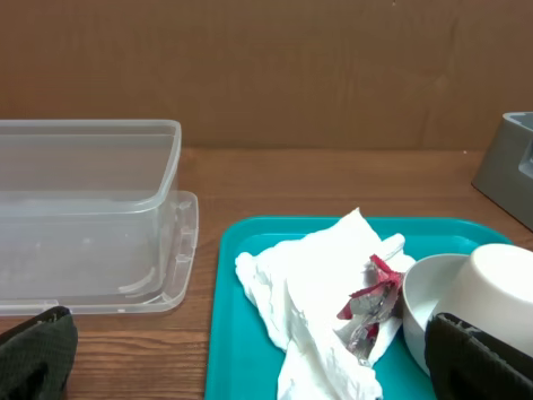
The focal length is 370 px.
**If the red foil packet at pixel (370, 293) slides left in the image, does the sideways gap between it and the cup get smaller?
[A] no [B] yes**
[A]

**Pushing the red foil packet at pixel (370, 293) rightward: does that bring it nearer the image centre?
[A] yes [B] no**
[B]

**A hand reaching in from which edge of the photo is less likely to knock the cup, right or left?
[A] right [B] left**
[B]

